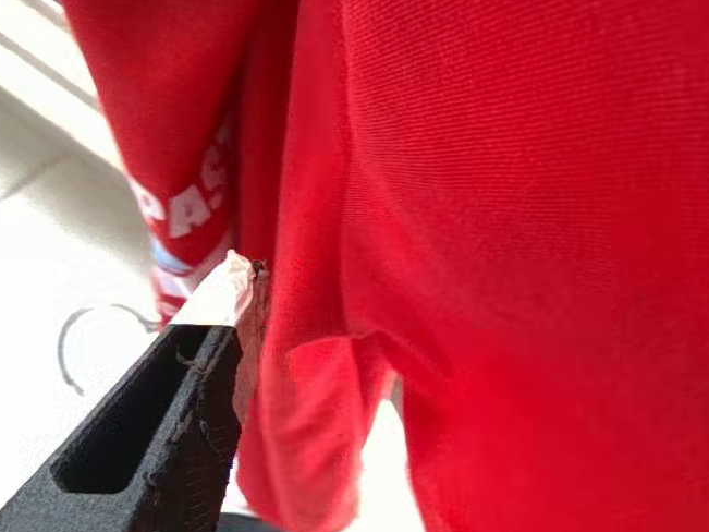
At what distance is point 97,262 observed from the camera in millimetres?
1329

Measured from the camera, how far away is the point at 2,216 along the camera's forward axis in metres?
1.353

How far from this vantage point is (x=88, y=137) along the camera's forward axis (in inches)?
51.86

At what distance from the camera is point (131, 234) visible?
135.9 centimetres

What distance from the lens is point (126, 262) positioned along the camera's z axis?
133.4 cm

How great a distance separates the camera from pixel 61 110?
1.300 meters

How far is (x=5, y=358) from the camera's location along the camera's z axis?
4.041 feet
